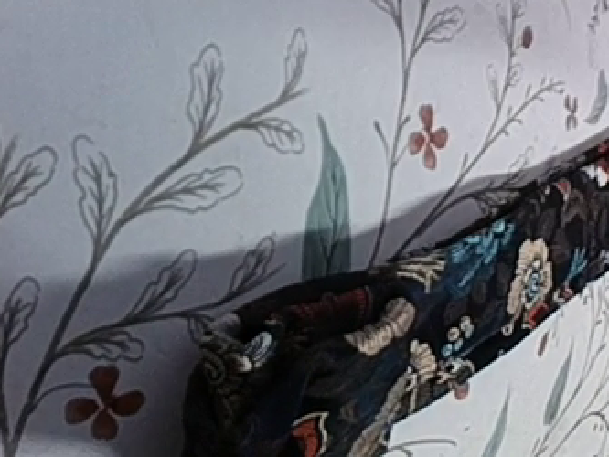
Along the viewing direction, how far away is the spot at pixel 266,225?
(a) 6.7 cm
(b) 4.2 cm
(c) 2.7 cm
(d) 10.6 cm
(d) 10.6 cm
Let me know the depth of the spot at pixel 430,357.
(a) 27.3 cm
(b) 12.8 cm
(b) 12.8 cm
Farther one, the spot at pixel 608,116 or the spot at pixel 406,286?
(a) the spot at pixel 406,286
(b) the spot at pixel 608,116
(b) the spot at pixel 608,116
